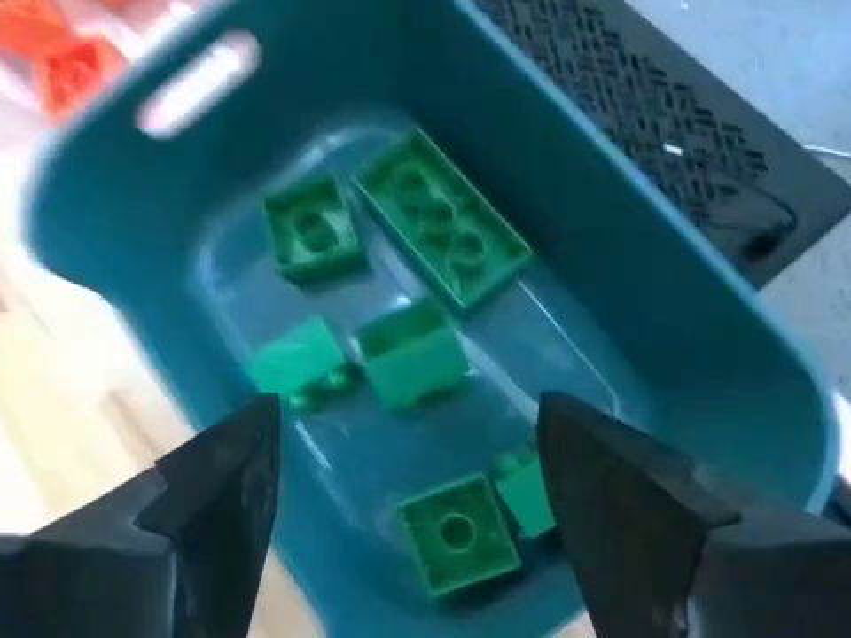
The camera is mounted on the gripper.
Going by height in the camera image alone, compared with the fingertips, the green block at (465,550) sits lower.
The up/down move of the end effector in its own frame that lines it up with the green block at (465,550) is 8.2 centimeters down.
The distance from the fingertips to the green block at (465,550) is 10.3 centimeters.
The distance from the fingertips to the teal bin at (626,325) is 11.6 centimeters.
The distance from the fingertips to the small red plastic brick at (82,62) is 22.6 centimeters.
